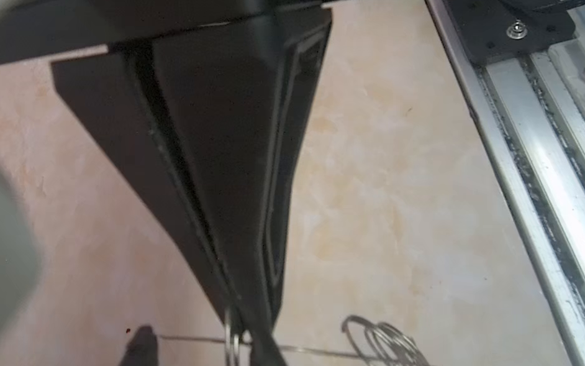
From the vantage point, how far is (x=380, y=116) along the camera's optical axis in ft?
1.23

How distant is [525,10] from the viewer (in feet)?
1.19

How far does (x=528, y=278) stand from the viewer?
0.32 meters

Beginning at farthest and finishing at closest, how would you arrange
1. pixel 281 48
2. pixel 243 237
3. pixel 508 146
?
pixel 508 146, pixel 243 237, pixel 281 48

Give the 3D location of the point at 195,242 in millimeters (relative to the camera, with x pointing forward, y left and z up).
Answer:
(91, 22, -12)

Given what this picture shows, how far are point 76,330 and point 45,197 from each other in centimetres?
14.7

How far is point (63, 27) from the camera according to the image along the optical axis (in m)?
0.07

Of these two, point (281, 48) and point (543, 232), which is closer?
point (281, 48)

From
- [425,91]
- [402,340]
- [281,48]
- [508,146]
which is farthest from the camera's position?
[425,91]

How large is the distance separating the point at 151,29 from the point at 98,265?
0.38m

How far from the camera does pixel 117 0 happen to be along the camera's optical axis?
0.06m

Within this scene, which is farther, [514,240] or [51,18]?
[514,240]

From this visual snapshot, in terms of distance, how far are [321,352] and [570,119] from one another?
0.23m

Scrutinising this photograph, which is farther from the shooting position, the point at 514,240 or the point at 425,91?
the point at 425,91

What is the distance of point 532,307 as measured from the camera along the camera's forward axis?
0.31 metres

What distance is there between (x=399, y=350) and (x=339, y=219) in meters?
0.09

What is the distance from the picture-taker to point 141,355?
8.4cm

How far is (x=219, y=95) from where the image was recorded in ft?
0.22

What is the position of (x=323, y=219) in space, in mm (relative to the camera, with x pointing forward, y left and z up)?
(356, -20, -25)

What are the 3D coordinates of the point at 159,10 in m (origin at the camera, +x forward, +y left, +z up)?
(0.060, 0.021, 0.025)

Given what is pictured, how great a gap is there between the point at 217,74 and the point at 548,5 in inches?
15.00

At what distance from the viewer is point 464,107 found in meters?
0.36

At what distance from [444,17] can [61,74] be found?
1.258ft
